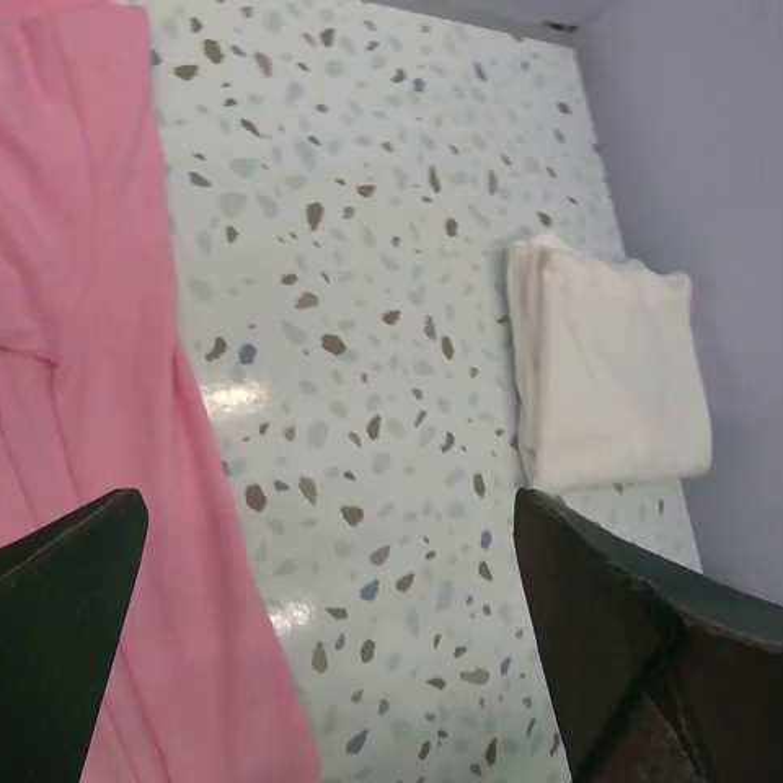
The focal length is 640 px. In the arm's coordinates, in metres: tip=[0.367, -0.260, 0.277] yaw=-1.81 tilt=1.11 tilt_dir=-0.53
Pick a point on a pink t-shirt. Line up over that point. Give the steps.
Pink t-shirt: pixel (12, 384)
Going straight down, the gripper lands at: (107, 511)
Gap right in the image ≈ -0.057 m
Gap up in the image ≈ 0.070 m
Image right, in the arm's axes = (cos(yaw), sin(yaw)) = (cos(-1.81), sin(-1.81)) = (-0.237, -0.972)
Image up, in the arm's axes = (-sin(yaw), cos(yaw)) = (0.972, -0.237)
Move = gap right * image right + gap up * image up = -0.057 * (-0.237, -0.972) + 0.070 * (0.972, -0.237) = (0.082, 0.039) m
Goal = tip + move = (0.367, -0.260) + (0.082, 0.039) = (0.449, -0.221) m
Distance to move = sqrt(0.082^2 + 0.039^2) = 0.091 m
Lined up before the move (within 0.02 m)? 0.091 >= 0.02, so no
